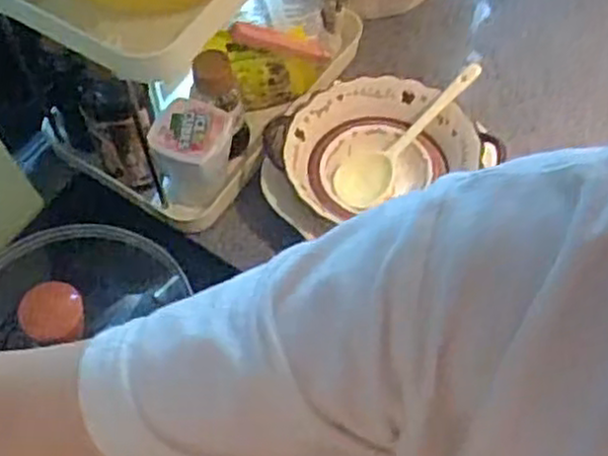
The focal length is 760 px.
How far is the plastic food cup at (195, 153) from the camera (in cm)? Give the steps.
Edge pixels: (190, 97), (190, 207)
Physical span across the view ≈ 9.7 cm
Apparent span = 207 - 97 = 110 px
Depth = focal length × physical span / apparent span = 760 × 9.7 / 110 = 67.0 cm
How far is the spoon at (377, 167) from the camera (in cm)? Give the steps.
Edge pixels: (480, 62), (340, 203)
Physical span across the view ≈ 17.0 cm
Apparent span = √((480 - 340)² + (203 - 62)²) = 199 px
Depth = focal length × physical span / apparent span = 760 × 17.0 / 199 = 64.9 cm
